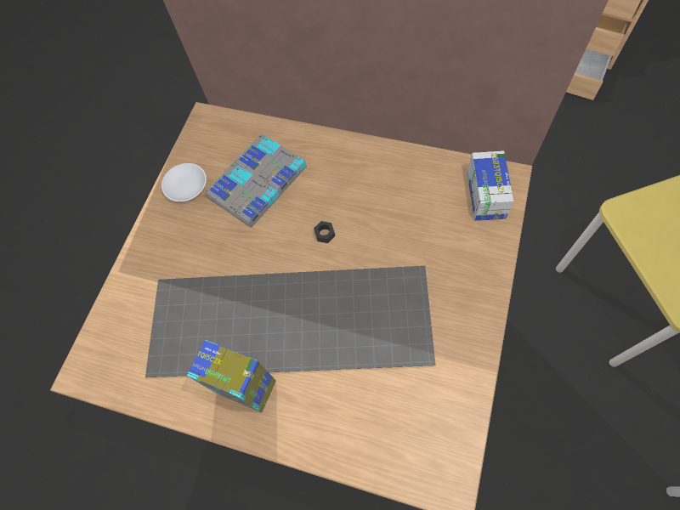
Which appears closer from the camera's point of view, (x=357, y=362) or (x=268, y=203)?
(x=357, y=362)

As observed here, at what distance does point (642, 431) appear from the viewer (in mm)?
1695

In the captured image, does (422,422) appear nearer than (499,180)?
Yes

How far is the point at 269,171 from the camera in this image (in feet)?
3.688

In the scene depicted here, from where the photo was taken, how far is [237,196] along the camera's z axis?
3.617 ft

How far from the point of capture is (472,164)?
1.056 meters

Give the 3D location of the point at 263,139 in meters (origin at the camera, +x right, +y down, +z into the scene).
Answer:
(-0.172, -0.261, 1.161)

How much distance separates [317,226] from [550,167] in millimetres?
1454

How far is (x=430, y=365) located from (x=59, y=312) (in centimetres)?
167.1

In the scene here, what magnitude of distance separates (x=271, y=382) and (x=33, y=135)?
214.3 centimetres

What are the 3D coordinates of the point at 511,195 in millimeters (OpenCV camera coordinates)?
(334, -117, 1001)

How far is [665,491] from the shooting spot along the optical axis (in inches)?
63.67

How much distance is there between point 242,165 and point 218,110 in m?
0.199

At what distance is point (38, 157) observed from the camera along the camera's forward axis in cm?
235.9

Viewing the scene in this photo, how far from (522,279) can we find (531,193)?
38.7 cm

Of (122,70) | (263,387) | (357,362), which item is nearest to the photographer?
(263,387)

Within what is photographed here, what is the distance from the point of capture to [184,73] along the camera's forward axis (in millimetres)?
2514

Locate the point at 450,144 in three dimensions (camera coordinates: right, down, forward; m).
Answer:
(0.260, -0.260, 1.211)

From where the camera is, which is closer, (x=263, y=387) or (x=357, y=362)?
(x=263, y=387)

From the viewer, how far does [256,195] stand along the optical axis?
1100 millimetres

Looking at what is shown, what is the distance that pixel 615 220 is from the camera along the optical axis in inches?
59.76

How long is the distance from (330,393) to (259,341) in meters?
0.169

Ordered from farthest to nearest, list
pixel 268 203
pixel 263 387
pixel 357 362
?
1. pixel 268 203
2. pixel 357 362
3. pixel 263 387
